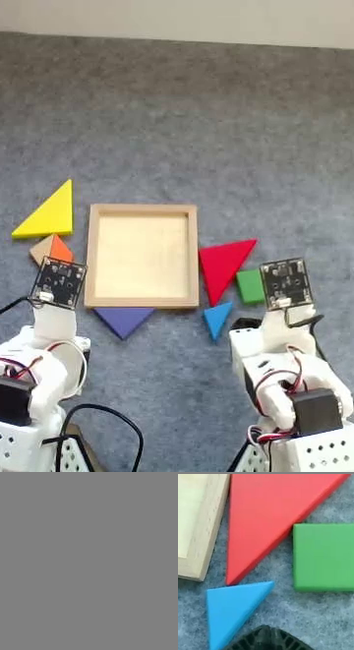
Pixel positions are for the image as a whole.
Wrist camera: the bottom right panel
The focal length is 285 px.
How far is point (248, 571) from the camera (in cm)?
15.0
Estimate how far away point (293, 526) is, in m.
0.152
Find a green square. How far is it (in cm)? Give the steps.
Location: (328, 556)
Opposite edges: (328, 523), (328, 591)
Size in pixels = 591 - 523 = 68 px
Physical size ~ 3.5 cm
Distance from the camera = focal length * physical size / size in pixels = 285 * 3.5 / 68 = 14.7 cm
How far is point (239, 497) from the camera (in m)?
0.155
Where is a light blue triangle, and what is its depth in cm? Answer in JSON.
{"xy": [232, 608], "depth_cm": 13.9}
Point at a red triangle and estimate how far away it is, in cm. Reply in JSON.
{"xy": [264, 511], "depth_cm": 15.2}
